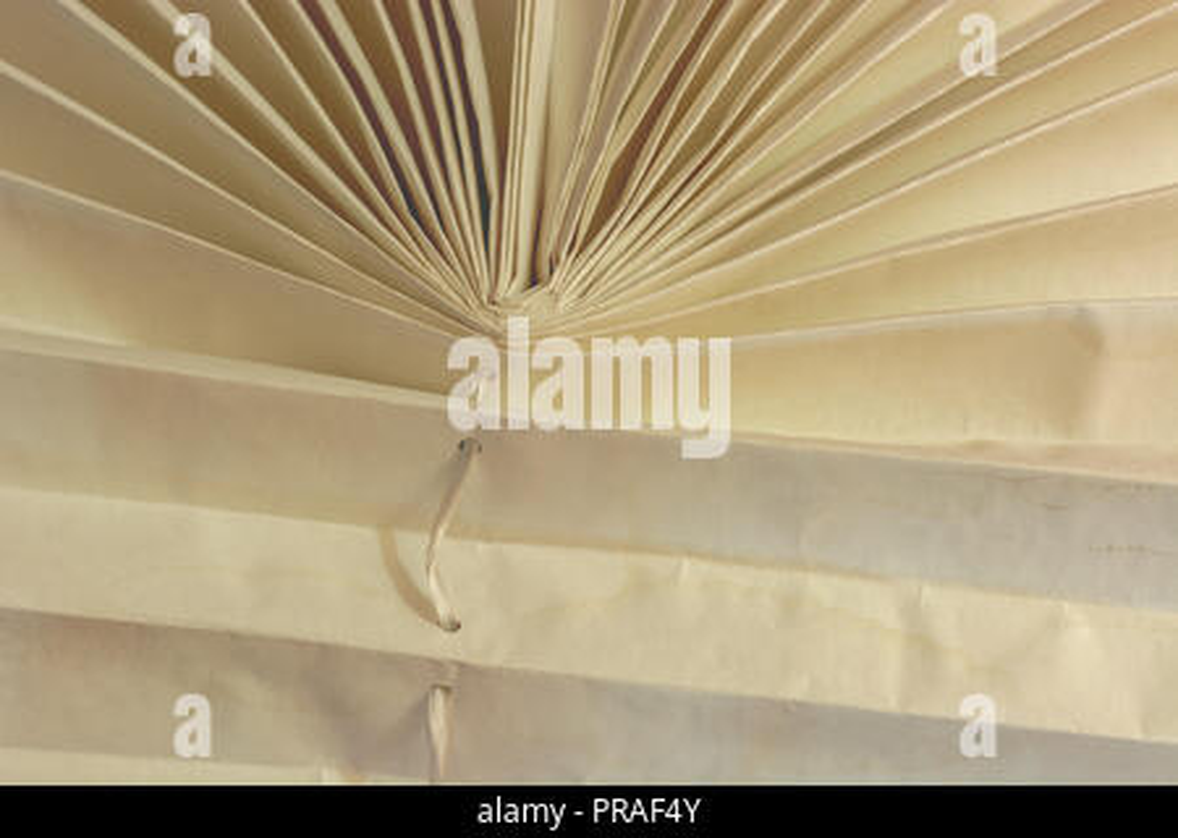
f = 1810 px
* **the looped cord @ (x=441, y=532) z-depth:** 38.5 centimeters
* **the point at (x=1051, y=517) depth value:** 38.6 centimeters
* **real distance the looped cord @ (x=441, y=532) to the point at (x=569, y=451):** 3.2 centimeters
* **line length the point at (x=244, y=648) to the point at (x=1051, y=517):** 17.4 centimeters
